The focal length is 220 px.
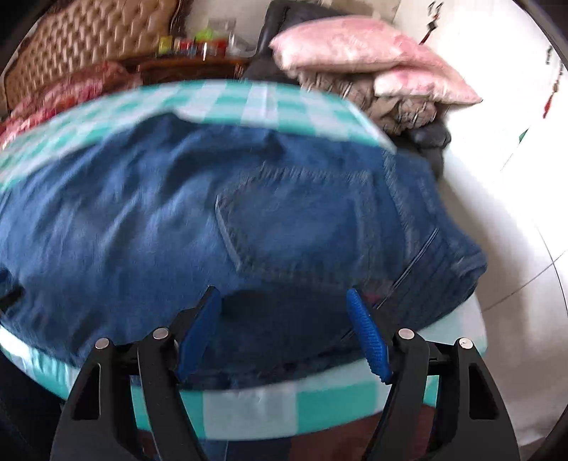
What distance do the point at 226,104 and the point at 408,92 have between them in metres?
0.652

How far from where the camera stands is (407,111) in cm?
61.7

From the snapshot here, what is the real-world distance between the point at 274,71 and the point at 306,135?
57.3 cm

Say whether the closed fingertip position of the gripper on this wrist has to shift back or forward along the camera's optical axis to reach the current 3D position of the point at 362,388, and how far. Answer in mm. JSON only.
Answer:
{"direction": "back", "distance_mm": 20}

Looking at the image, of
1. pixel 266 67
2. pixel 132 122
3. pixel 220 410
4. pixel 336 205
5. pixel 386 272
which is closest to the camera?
pixel 220 410

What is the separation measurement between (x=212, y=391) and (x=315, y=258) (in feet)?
0.341

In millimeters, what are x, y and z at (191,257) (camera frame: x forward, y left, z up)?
(130, 59, -14)

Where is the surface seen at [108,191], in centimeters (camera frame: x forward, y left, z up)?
(14.7, 15.9, 4.0)

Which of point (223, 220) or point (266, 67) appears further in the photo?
point (266, 67)

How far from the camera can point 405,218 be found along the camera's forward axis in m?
0.173

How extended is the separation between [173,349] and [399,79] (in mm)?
866

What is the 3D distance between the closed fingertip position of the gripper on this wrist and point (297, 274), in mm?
15

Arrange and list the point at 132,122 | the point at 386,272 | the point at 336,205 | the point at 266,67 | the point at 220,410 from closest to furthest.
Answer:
1. the point at 220,410
2. the point at 386,272
3. the point at 336,205
4. the point at 132,122
5. the point at 266,67

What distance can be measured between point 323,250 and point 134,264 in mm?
128

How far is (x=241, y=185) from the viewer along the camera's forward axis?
0.561 ft

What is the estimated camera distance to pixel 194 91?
0.345 metres

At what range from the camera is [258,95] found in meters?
0.360

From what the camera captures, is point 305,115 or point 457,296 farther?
point 305,115

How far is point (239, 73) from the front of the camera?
0.823 metres

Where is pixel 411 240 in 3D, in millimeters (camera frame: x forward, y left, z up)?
(161, -104, -4)

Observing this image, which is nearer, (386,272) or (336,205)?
(386,272)

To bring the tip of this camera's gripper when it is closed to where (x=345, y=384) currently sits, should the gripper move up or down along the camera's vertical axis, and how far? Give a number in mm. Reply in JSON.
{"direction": "down", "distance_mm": 56}

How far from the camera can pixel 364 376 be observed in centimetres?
11.5

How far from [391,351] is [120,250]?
6.61 inches

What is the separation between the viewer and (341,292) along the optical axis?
129 mm

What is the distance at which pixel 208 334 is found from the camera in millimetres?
88

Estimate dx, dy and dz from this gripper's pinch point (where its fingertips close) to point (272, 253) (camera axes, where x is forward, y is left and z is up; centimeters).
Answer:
(1.0, 0.9, 2.5)
